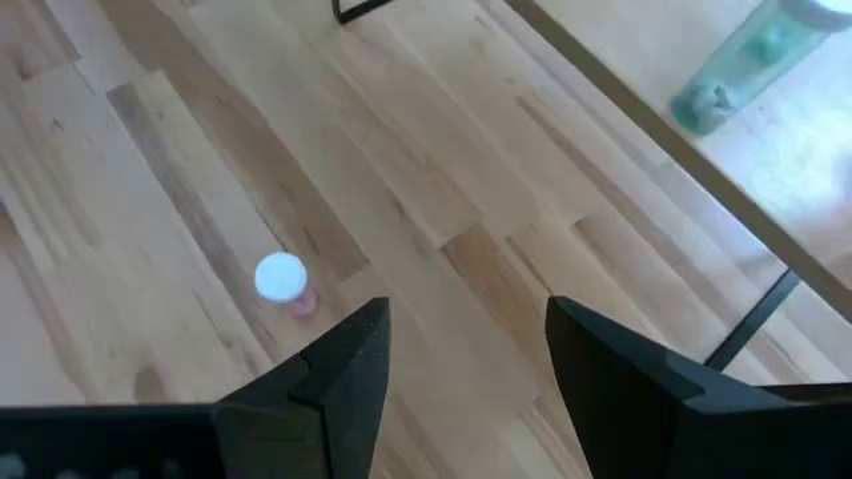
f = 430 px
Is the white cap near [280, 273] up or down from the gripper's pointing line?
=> down
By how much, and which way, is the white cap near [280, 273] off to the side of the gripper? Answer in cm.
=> left: 9.3 centimetres
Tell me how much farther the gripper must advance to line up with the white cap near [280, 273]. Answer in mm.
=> 111 millimetres
